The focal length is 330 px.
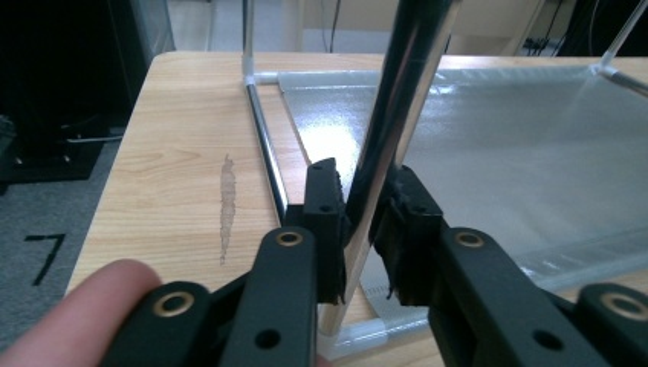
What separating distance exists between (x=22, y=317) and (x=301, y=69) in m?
0.908

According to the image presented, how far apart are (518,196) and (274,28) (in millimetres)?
2180

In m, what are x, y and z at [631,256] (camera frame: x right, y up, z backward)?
(0.195, -0.046, -0.208)

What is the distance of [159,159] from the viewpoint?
0.231m

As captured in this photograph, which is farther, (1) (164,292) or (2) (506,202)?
(2) (506,202)

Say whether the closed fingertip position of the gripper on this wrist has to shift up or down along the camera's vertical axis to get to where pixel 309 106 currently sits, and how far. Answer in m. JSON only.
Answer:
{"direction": "up", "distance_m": 0.073}

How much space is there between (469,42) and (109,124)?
201.1 cm

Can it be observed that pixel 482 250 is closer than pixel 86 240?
Yes

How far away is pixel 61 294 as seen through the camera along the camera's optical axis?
82.1cm

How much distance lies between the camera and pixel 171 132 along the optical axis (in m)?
0.257

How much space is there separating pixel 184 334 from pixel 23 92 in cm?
133.4

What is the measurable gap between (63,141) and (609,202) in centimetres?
150.2

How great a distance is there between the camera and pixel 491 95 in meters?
0.362

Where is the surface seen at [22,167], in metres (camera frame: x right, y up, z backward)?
(-1.009, 0.054, -1.102)

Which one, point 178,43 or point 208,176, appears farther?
point 178,43

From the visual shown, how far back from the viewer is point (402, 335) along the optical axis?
157 millimetres

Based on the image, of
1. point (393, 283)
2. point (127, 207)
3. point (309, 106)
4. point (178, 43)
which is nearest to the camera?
point (393, 283)

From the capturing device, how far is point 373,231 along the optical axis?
9.4 cm

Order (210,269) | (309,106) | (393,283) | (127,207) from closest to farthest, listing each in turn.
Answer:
(393,283) → (210,269) → (127,207) → (309,106)

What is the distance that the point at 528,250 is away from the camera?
20.3cm

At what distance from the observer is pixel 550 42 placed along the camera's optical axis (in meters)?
1.632

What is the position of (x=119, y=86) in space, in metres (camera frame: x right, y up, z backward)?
(-0.726, 0.346, -1.174)

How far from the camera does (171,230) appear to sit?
0.188m

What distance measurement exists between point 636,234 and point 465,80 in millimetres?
230

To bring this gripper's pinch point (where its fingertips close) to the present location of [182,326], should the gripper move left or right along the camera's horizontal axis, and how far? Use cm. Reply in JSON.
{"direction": "left", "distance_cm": 3.3}

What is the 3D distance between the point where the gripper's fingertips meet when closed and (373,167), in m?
0.030

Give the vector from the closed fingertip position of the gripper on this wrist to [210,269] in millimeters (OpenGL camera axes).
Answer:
(-69, -43, -60)
